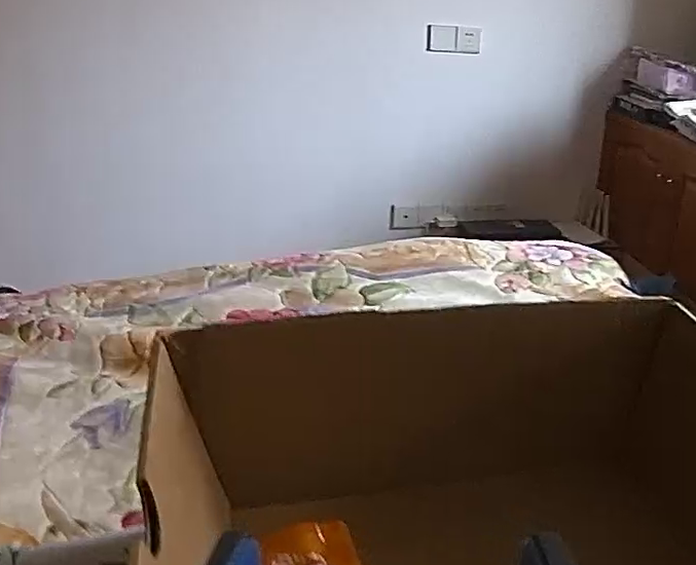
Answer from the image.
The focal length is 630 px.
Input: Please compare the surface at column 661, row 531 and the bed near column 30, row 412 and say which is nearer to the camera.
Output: The surface at column 661, row 531.
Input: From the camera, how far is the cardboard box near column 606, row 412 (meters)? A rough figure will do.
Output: About 0.39 m.
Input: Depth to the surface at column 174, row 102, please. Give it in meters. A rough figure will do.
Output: About 1.82 m.
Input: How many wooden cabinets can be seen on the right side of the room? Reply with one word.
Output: One
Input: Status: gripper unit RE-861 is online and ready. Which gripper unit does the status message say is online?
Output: The status message says unit RE-861 is online.
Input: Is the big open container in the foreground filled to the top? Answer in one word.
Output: No
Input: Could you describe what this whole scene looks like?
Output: An open brown container stands in the foreground with a shiny orange item inside it, and the tips of a gripper show at the bottom edge. Behind it is a bed with a floral cover against a plain pale wall. A wooden cabinet with things piled on top stands at the right.
